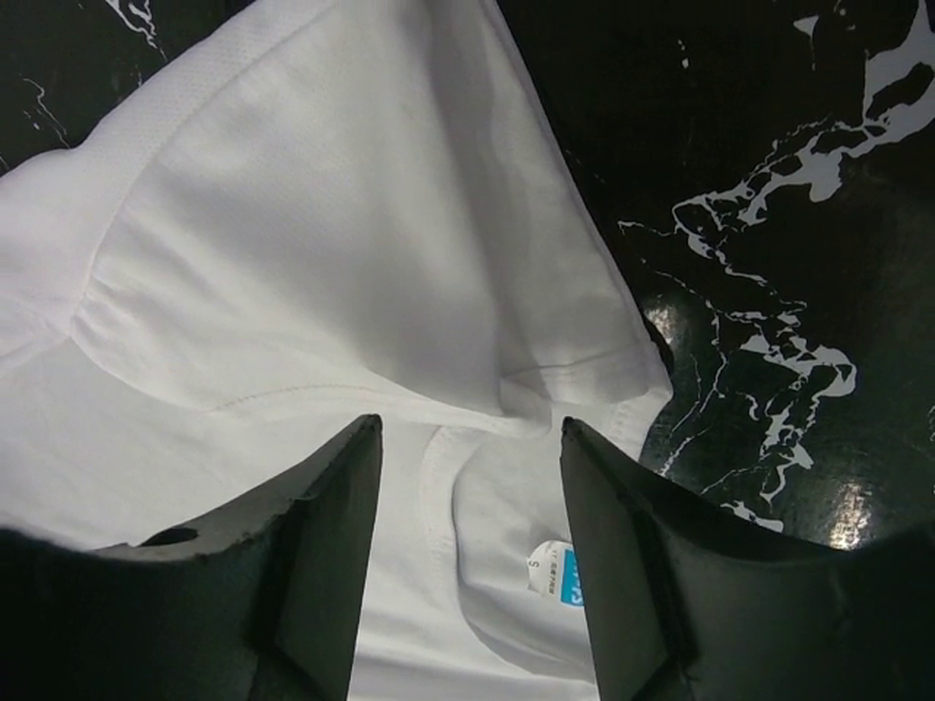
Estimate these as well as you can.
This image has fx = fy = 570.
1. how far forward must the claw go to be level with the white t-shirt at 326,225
0.047 metres
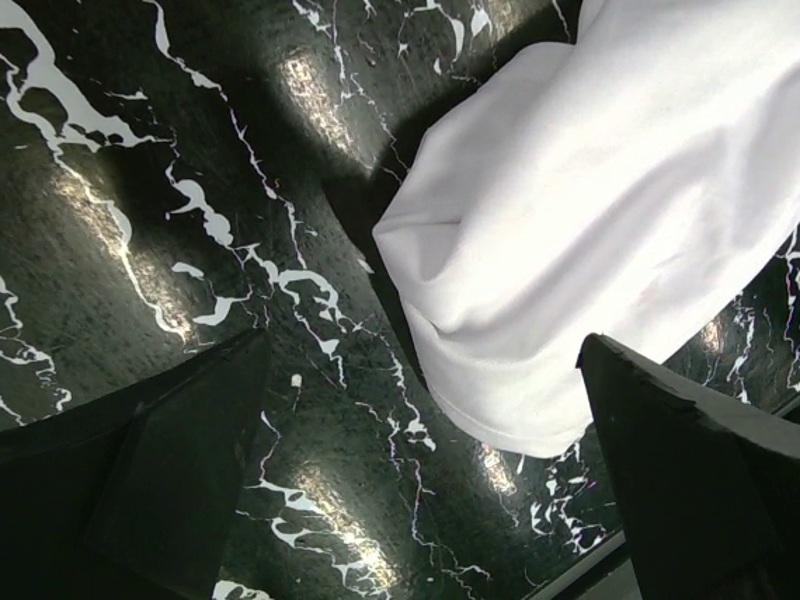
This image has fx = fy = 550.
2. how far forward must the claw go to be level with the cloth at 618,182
0.100 metres
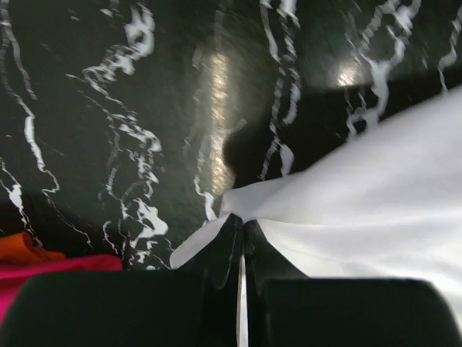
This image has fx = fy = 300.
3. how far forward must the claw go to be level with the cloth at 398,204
0.043 metres
